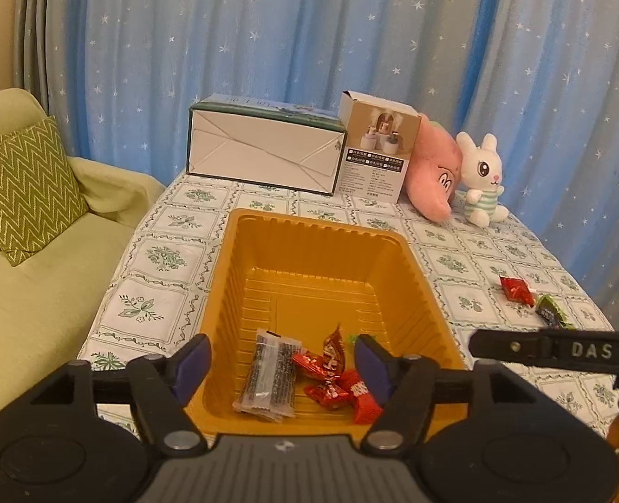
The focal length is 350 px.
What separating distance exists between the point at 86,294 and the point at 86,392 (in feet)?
2.751

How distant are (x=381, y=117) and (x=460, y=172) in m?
0.205

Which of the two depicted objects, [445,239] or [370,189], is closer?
[445,239]

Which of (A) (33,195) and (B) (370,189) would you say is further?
(A) (33,195)

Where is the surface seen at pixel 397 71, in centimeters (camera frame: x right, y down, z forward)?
(23.2, -45.8, 78.1)

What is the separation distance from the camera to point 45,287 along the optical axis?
0.701 m

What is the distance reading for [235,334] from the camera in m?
0.306

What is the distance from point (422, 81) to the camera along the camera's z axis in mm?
738

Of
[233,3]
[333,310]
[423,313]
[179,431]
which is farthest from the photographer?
[233,3]

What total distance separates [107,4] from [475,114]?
1.165 m

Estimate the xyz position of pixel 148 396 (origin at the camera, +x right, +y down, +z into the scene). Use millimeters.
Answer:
(-38, 35, 72)

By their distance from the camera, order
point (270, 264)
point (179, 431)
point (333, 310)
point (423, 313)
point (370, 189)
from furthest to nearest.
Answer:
point (370, 189) → point (270, 264) → point (333, 310) → point (423, 313) → point (179, 431)

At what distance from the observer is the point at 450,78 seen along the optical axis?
2.305ft

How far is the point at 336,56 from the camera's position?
0.791 m

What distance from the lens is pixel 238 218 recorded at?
0.379m

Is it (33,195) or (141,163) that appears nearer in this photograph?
(33,195)

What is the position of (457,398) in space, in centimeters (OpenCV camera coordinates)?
(4.3, 4.1, 8.6)

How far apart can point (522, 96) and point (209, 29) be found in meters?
0.854

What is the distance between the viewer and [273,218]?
394 mm

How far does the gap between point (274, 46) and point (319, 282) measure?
699 millimetres

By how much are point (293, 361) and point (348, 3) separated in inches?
32.90

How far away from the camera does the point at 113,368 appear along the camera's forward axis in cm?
25.3

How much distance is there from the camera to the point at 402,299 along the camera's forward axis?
1.192 ft
